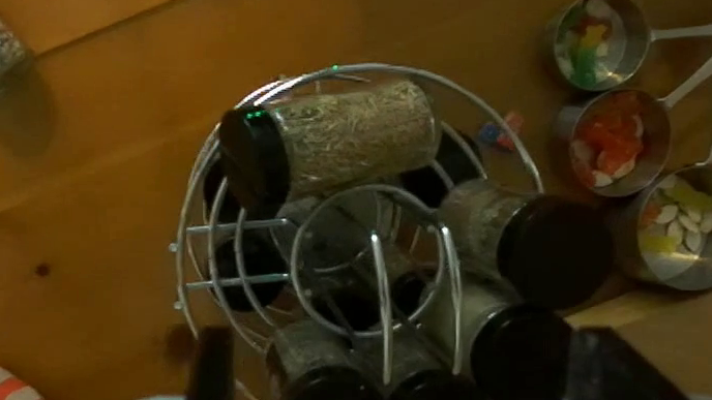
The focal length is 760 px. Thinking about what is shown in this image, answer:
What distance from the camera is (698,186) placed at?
560 mm

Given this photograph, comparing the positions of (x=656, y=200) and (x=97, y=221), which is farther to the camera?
(x=656, y=200)

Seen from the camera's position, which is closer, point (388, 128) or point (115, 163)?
point (388, 128)

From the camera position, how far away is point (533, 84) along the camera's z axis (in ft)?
1.79

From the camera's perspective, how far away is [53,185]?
0.49 meters

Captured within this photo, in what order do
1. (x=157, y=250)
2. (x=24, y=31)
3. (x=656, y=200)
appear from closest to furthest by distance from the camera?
1. (x=24, y=31)
2. (x=157, y=250)
3. (x=656, y=200)

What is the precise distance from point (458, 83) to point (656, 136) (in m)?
0.14

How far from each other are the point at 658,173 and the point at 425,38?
183 millimetres

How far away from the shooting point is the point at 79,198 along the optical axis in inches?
19.39

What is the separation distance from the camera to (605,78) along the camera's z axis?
1.766 ft

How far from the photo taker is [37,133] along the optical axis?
0.48 meters

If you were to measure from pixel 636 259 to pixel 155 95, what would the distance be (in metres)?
0.35

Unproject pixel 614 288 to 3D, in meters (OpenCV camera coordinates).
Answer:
(0.188, 0.067, 0.582)

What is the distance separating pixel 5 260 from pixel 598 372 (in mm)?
438

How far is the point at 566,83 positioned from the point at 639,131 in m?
0.06

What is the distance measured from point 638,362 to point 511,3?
0.42 metres

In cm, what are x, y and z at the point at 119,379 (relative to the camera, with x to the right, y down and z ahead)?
(-16.8, 12.8, 51.8)

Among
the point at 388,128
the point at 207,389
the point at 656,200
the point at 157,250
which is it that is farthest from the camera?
the point at 656,200

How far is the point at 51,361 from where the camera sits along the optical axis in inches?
19.92

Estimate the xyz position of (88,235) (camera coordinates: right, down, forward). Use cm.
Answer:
(-18.1, 2.3, 49.8)

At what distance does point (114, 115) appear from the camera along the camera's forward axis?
1.606 ft

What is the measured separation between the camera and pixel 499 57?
53.7cm
